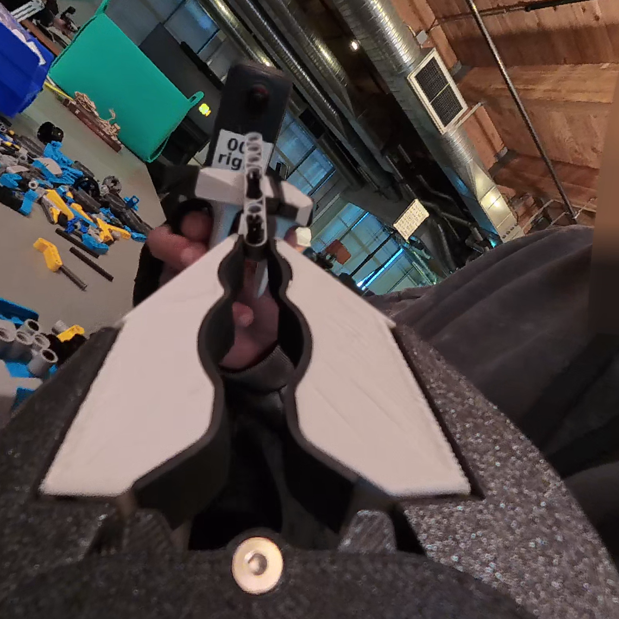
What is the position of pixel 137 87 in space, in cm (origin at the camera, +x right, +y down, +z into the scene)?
(-56.1, -71.7, 130.6)

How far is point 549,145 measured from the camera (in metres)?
4.420

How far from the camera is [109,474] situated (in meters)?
0.064

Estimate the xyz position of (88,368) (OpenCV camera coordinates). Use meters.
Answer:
(-0.043, 0.011, 0.080)

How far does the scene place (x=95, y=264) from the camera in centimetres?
38.8

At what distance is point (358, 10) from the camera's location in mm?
3558

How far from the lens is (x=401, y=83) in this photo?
13.048 ft

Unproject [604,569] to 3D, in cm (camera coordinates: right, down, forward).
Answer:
(3.6, 3.2, 6.2)

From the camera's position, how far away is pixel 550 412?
0.280 m

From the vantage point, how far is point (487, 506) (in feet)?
0.220

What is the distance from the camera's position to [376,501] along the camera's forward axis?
0.220 ft

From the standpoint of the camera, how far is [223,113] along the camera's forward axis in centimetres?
28.6
